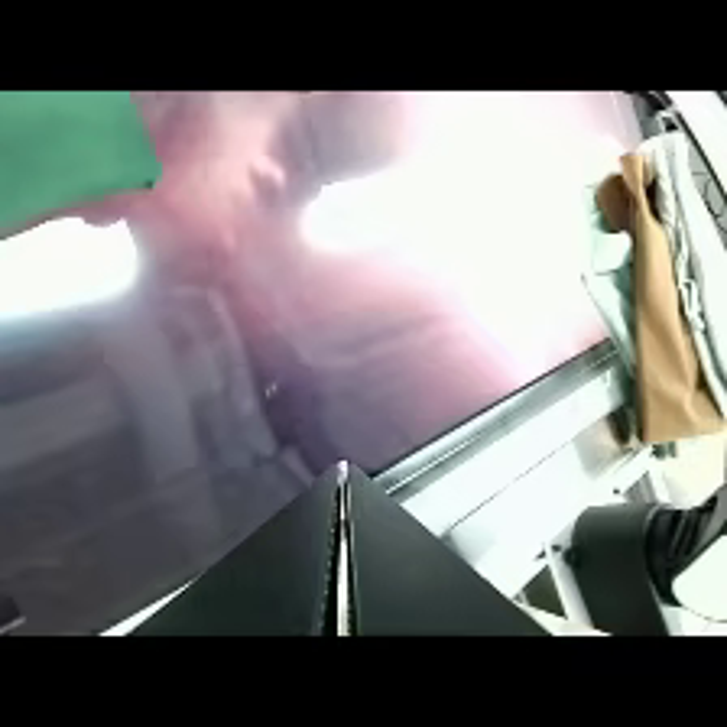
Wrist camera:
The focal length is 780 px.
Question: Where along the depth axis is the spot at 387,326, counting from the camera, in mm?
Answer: 642mm or so.

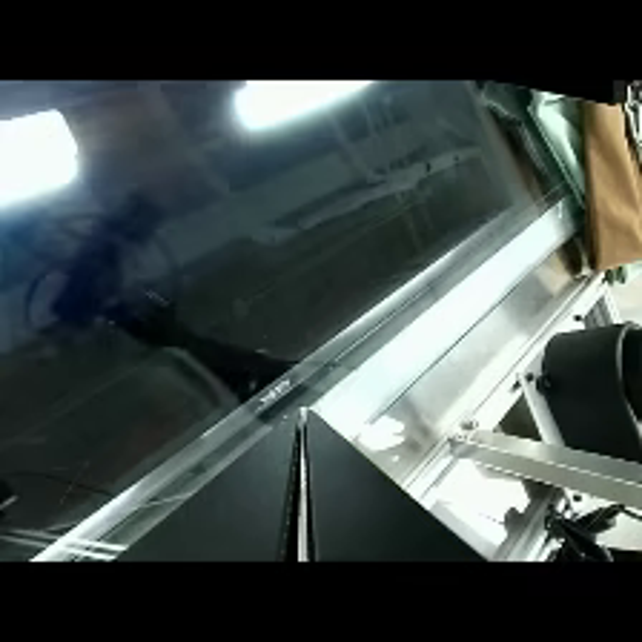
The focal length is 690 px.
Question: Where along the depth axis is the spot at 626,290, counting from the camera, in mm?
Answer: 835mm or so.

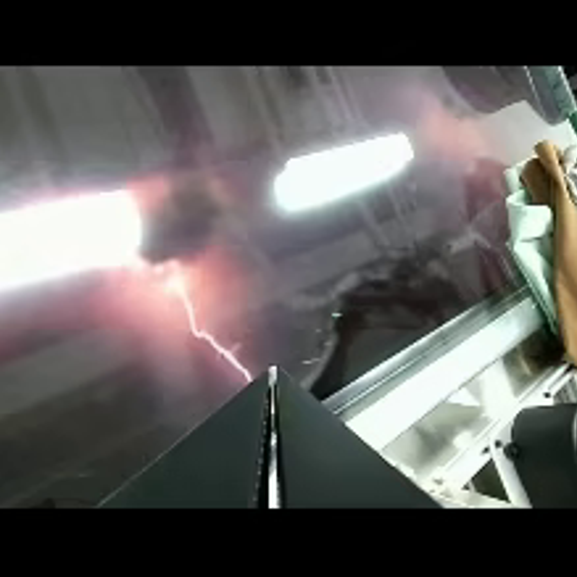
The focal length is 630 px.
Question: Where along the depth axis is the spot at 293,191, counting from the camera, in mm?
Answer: 607mm or so.

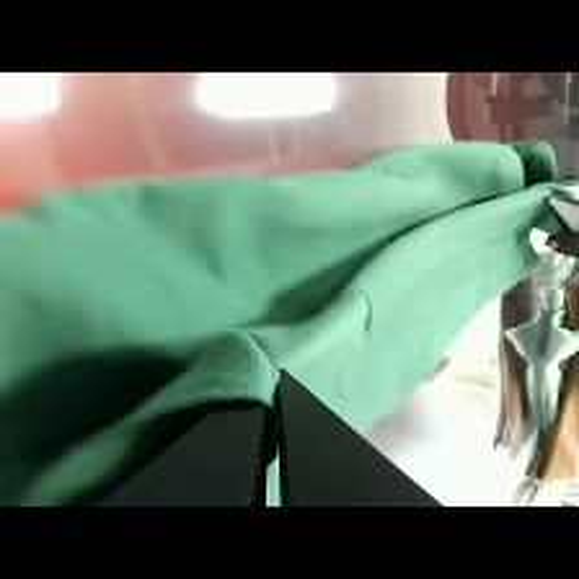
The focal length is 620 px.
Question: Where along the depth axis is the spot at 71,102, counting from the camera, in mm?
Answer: 217mm or so.

